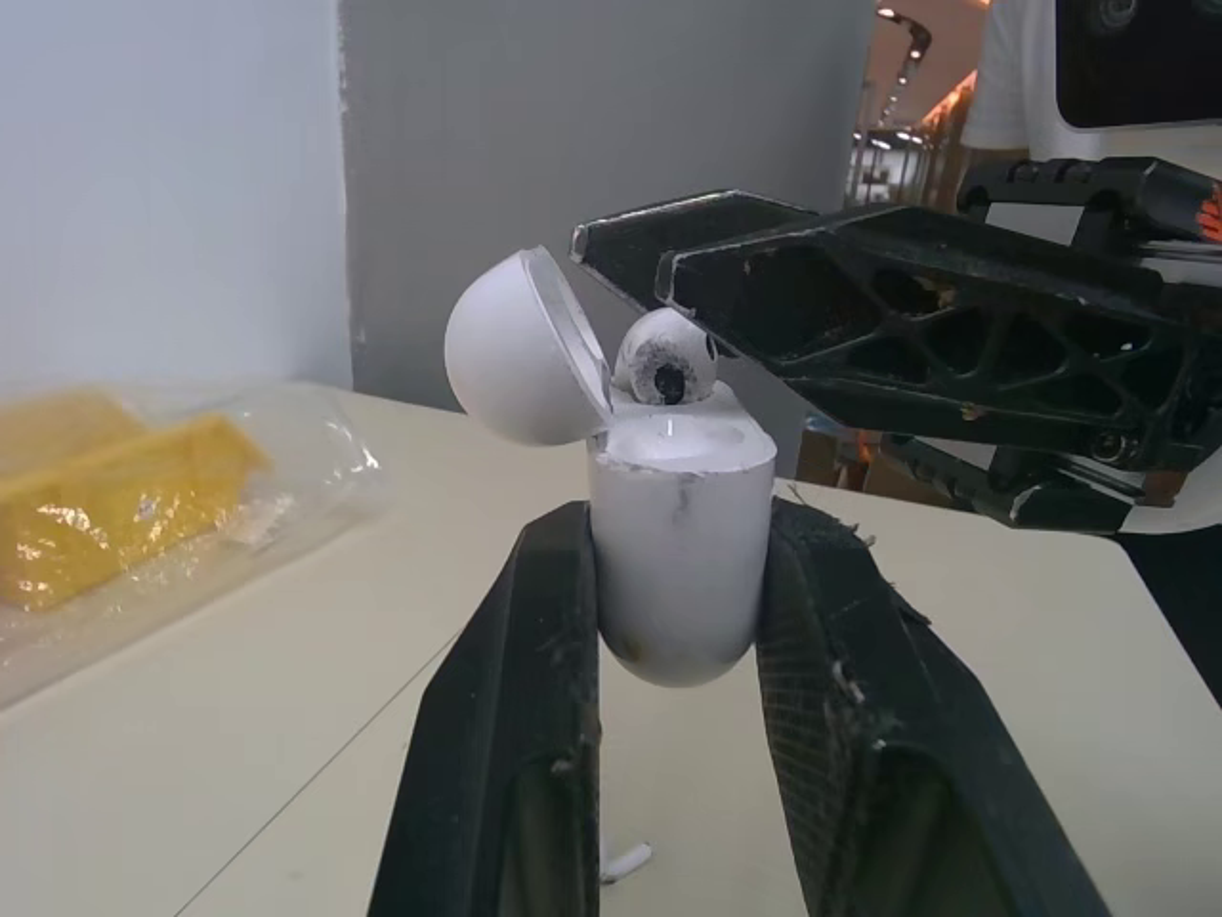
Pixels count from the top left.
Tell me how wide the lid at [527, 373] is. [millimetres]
17 millimetres
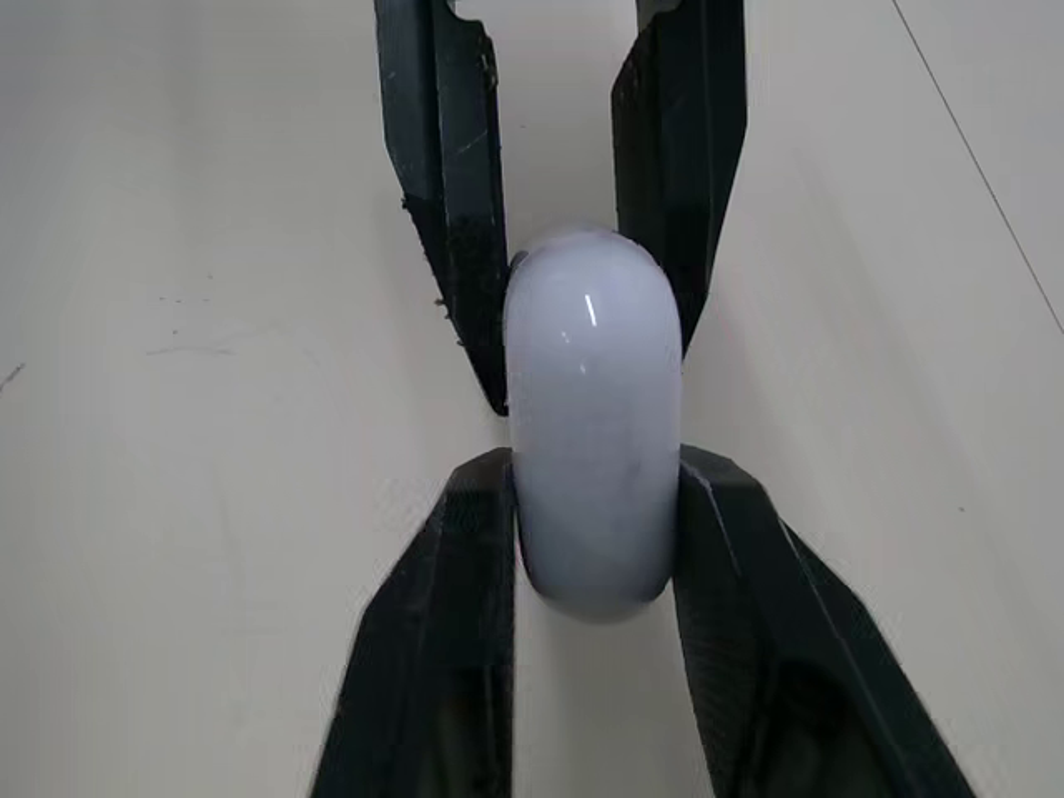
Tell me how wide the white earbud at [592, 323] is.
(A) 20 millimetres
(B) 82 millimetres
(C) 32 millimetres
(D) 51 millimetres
(A)
